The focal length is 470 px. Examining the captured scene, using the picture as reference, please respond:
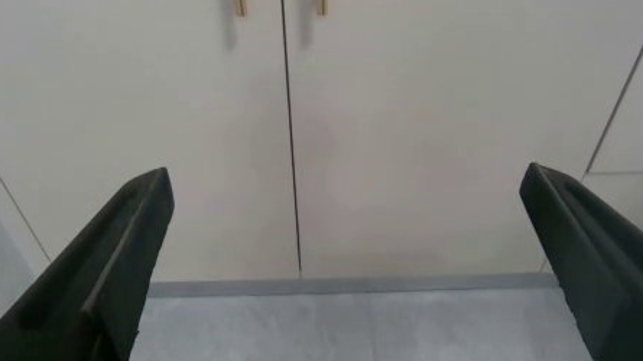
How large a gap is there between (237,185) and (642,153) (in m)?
0.499

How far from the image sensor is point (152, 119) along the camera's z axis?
53.7 centimetres

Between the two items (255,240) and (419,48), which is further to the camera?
(255,240)

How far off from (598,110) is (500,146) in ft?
0.354

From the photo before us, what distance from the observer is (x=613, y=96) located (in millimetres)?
513

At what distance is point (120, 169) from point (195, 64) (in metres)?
0.207

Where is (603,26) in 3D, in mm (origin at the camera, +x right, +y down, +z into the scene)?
(272, -148, 462)

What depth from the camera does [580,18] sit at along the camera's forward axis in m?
0.456

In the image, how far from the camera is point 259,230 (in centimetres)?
69.7

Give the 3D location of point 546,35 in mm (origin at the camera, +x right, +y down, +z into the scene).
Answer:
(220, -141, 467)

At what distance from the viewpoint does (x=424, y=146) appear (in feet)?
1.861

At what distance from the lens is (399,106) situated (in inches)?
20.55

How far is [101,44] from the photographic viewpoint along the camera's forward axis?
473 millimetres

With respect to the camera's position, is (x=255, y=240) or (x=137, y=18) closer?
(x=137, y=18)

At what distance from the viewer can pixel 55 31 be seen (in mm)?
465

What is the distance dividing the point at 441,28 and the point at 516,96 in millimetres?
120

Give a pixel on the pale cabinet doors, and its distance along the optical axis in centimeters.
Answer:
(288, 83), 50.2 centimeters
